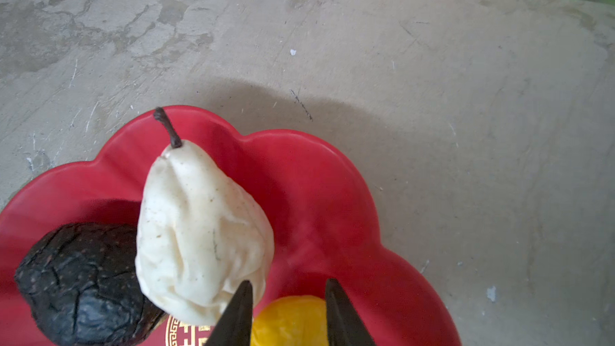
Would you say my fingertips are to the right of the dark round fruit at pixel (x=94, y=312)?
Yes
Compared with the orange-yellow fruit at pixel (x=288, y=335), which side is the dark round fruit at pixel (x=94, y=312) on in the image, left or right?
Left
